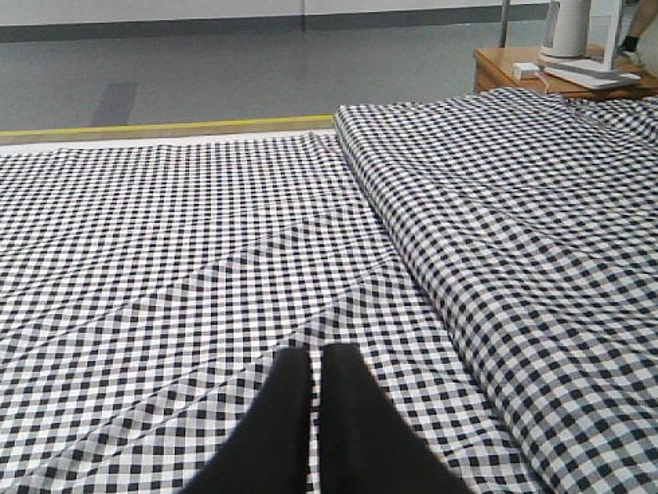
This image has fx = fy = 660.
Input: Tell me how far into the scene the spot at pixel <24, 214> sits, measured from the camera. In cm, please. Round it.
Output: 117 centimeters
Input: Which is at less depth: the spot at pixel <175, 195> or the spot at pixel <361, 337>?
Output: the spot at pixel <361, 337>
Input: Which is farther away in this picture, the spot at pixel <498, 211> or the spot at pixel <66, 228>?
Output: the spot at pixel <66, 228>
